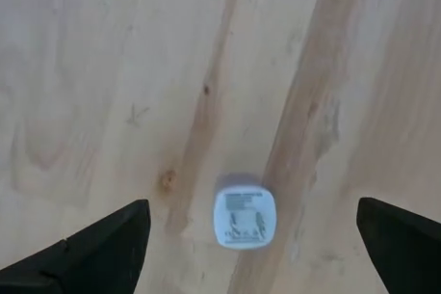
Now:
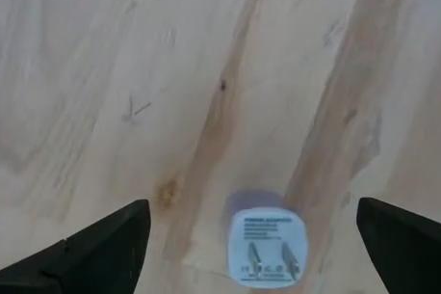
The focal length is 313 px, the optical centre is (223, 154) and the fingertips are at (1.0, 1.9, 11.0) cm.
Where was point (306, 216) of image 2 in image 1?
[279, 192]
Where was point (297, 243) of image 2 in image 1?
[267, 211]
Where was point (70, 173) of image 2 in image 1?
[87, 167]
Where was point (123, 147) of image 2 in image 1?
[129, 144]
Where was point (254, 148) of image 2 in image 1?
[235, 140]
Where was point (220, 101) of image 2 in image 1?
[205, 103]
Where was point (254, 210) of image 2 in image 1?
[234, 188]
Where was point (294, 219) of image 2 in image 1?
[264, 193]
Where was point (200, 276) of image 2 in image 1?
[197, 247]
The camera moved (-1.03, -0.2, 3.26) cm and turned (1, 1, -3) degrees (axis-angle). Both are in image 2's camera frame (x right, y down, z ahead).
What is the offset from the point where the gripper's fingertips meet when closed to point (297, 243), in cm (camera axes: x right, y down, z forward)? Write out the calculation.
Same point in image 1: (267, 211)
Lens distortion: small
With the camera's turn undone = (267, 211) rotated by (-1, -1, 3) degrees = (258, 219)
Parallax in x = 258 - 297 = -39 px
Pixels from centre = 258 - 223 = 35 px
Depth = (focal length * move right - pixels from centre * move ahead) / parallax = (313 * (-1.03) - 35 * 3.26) / (-39) = (-322.39 - 114.1) / (-39) = -436.49 / (-39) = 11.2 cm
Right of the camera = (x - centre x) * depth / focal length = (297 - 223) * 11.2 / 313 = 2.6 cm
Down from the camera = (y - centre y) * depth / focal length = (243 - 154) * 11.2 / 313 = 3.2 cm
From the fingertips = (right, down, depth) - fingertips = (2.6, 3.2, 11.2) - (1.0, 1.9, 11.0) = (1.6, 1.3, 0.2) cm
If I closed now, would that point be between the fingertips? maybe
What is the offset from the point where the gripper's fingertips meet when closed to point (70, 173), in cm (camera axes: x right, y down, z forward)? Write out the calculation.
Same point in image 1: (87, 167)
Lens distortion: small, but the parallax is too slight for a reliable depth
Depth by eye ~ 14.1 cm
Right of the camera = (x - centre x) * depth / focal length = (70 - 223) * 14.1 / 313 = -6.9 cm
Down from the camera = (y - centre y) * depth / focal length = (173 - 154) * 14.1 / 313 = 0.9 cm
From the fingertips = (right, down, depth) - fingertips = (-6.9, 0.9, 14.1) - (1.0, 1.9, 11.0) = (-7.9, -1.0, 3.1) cm
If I closed now, would that point be between the fingertips? no
